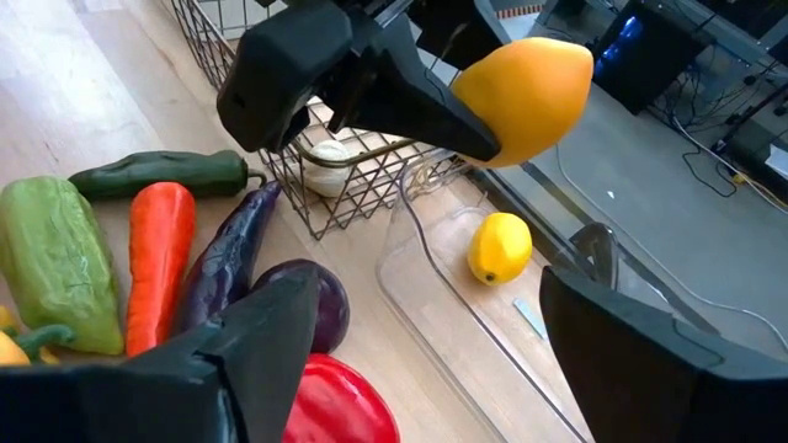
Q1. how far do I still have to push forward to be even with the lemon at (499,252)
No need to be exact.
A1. 21cm

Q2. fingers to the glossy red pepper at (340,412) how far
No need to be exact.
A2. 13cm

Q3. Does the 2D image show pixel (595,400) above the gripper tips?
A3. No

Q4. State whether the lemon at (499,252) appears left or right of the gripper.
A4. Right

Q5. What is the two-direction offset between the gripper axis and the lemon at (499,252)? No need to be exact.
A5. Right: 7cm, then down: 9cm

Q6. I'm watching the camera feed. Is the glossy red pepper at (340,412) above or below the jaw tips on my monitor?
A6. Below

